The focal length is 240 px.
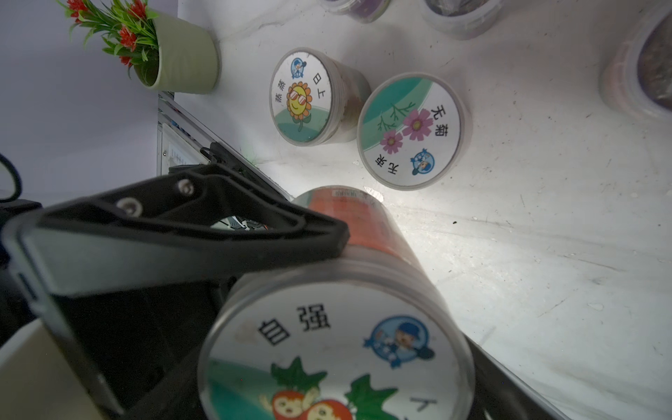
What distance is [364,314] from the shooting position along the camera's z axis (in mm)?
58

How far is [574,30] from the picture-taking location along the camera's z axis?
18.2cm

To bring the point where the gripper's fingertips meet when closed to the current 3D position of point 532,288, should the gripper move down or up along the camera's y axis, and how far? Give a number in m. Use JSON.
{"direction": "down", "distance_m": 0.027}

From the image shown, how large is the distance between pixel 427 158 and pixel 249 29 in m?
0.337

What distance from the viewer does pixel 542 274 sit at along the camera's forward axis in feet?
0.748

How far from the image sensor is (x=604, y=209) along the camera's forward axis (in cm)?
19.6

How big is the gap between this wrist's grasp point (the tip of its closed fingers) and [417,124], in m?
0.149

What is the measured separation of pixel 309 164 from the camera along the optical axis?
13.71 inches

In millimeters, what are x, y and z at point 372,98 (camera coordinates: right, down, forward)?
(33, -81, 191)

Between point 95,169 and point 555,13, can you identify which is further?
point 95,169

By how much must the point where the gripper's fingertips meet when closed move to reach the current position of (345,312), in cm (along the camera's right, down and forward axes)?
(0.3, -2.6, -3.7)

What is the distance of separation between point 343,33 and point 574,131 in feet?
0.803

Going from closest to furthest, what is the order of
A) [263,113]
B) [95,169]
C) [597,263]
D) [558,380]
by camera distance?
[597,263]
[558,380]
[263,113]
[95,169]

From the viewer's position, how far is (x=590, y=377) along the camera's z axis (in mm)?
227

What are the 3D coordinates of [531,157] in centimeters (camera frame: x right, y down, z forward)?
(18.0, -4.0, 21.3)

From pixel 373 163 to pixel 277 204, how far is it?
12.8 centimetres

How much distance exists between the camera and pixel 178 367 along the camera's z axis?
0.065m

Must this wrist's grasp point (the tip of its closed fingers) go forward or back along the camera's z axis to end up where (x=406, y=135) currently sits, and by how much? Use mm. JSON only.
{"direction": "forward", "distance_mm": 87}

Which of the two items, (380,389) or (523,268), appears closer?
(380,389)

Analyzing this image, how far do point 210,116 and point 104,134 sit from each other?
258mm

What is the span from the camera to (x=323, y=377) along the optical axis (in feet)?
0.205

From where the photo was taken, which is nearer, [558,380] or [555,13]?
[555,13]

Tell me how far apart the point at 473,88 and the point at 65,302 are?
0.296 meters

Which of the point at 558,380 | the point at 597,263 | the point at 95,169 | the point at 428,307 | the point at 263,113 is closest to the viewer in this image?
the point at 428,307

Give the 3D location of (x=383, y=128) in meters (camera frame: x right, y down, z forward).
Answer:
(0.041, -0.058, 0.191)

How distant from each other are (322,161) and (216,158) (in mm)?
237

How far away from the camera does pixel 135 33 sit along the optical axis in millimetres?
309
